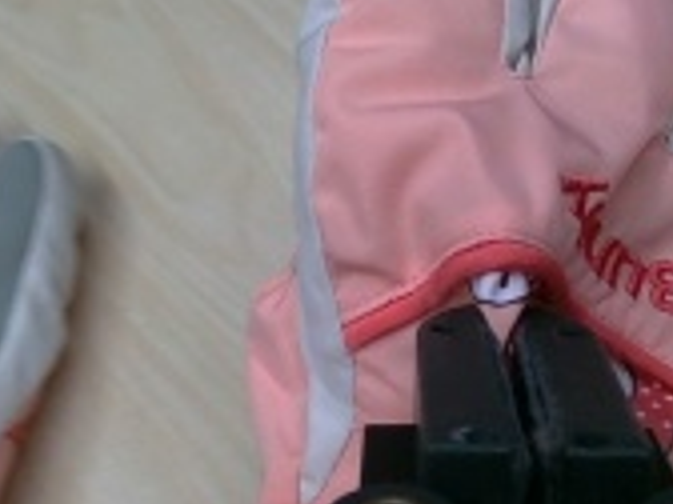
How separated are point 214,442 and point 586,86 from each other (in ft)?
0.465

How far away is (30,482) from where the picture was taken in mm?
222

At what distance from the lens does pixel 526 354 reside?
9.3cm

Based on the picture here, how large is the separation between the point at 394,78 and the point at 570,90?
23mm

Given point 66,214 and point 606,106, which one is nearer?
point 606,106

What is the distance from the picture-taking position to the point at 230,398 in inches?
8.81

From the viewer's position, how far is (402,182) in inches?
4.30

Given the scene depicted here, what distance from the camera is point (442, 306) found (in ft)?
0.356

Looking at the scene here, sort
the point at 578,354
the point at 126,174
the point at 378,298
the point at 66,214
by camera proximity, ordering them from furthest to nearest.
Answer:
1. the point at 126,174
2. the point at 66,214
3. the point at 378,298
4. the point at 578,354

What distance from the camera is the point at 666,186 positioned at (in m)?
0.114

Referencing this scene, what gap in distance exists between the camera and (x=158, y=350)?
236mm

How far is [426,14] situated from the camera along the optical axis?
111 mm

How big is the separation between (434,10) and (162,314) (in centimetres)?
15.1

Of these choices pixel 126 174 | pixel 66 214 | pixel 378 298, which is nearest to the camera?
pixel 378 298

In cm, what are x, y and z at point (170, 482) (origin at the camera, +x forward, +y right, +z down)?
(21.5, -4.1, 5.7)

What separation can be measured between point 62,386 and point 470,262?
0.164 m

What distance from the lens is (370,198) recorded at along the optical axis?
109mm

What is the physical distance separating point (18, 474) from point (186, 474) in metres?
0.045

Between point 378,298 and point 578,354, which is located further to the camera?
point 378,298

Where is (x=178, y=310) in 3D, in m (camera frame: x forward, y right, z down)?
(0.241, -0.043, 0.016)

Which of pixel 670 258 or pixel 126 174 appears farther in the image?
pixel 126 174

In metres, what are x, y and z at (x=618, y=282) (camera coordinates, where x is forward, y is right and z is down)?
(0.112, 0.037, 0.004)

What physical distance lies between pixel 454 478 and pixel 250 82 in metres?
0.221
